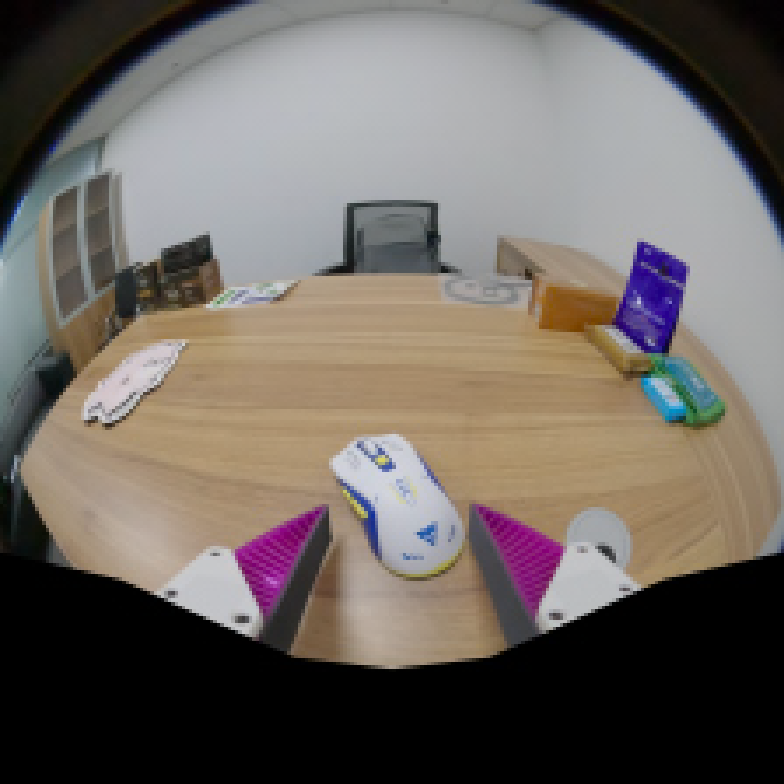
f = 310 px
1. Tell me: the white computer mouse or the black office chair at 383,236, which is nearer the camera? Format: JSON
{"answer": "white computer mouse"}
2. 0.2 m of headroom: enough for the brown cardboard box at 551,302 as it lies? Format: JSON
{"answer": true}
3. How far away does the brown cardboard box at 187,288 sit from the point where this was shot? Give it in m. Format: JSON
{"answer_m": 0.589}
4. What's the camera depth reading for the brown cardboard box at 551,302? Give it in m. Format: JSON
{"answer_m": 0.421}
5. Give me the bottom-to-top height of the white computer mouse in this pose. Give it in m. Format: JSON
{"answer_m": 0.036}
